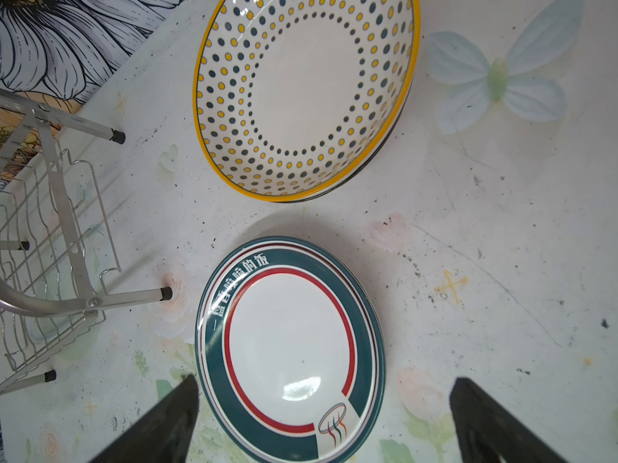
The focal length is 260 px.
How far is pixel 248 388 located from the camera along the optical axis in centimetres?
26.3

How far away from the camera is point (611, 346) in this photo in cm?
15.9

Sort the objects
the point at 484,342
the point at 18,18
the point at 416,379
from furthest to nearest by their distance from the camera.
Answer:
the point at 18,18, the point at 416,379, the point at 484,342

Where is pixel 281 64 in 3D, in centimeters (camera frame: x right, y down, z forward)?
(-2.4, -14.6, 25.4)

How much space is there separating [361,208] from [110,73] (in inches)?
17.59

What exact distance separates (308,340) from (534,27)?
300 millimetres

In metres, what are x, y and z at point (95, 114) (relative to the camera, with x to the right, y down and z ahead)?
(-0.329, -0.169, 0.436)

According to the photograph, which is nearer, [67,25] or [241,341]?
[241,341]

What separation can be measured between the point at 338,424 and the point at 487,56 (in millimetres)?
308

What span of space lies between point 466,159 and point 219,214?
26.0 centimetres

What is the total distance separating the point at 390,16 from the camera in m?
0.199

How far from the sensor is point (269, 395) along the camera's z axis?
0.254m

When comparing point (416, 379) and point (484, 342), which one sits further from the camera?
point (416, 379)

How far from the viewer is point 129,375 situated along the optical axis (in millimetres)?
371

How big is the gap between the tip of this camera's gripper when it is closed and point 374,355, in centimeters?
12.2

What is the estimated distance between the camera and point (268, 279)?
0.262 metres

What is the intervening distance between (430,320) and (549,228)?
4.24 inches

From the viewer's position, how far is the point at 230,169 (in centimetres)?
24.6

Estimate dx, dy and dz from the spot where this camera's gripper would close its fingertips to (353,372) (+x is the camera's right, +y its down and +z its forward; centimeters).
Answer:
(3.4, 5.7, 12.2)

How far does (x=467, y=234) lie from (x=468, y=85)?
0.113 m

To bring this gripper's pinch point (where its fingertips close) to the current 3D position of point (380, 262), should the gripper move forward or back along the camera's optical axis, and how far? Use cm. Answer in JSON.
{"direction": "forward", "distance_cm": 14.0}

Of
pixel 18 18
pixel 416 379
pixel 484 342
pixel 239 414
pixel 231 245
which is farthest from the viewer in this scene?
pixel 18 18

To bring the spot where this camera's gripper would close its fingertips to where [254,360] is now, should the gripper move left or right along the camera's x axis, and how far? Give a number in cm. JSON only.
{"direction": "left", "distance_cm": 6.0}

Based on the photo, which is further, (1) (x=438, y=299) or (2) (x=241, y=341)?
(2) (x=241, y=341)

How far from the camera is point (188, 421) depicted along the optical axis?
8.5cm

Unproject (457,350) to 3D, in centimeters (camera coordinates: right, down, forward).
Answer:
(12.1, 9.0, 19.9)

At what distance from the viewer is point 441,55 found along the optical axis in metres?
0.220
